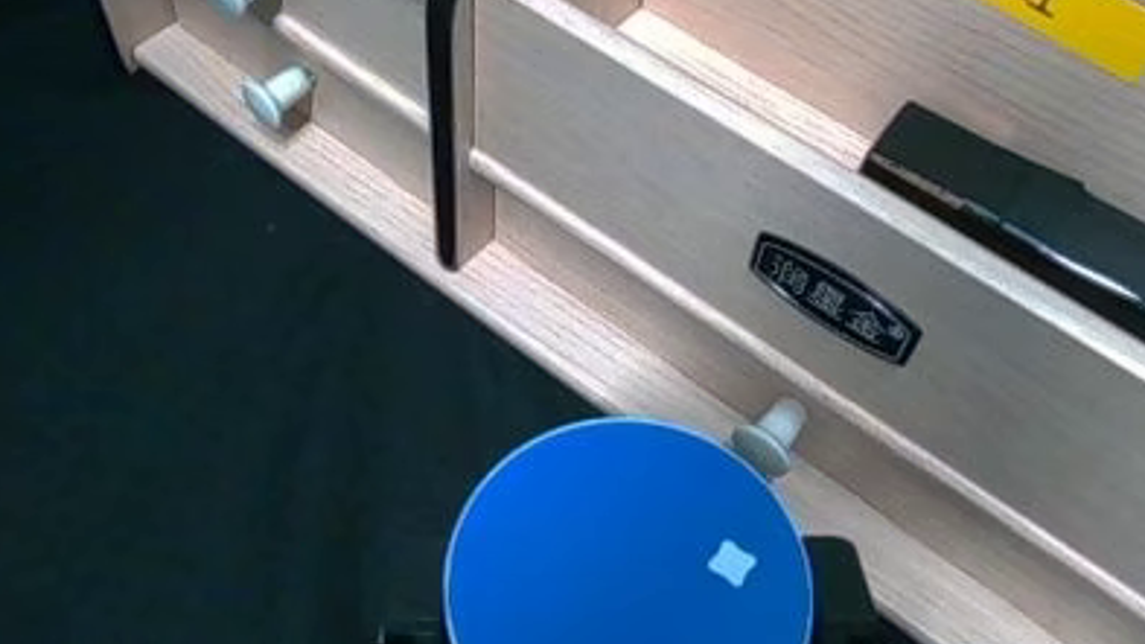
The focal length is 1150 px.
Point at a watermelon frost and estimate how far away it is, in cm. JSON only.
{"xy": [630, 601], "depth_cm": 14.7}
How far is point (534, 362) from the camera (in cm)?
24.9
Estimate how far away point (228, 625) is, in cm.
21.2
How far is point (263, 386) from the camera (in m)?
0.242
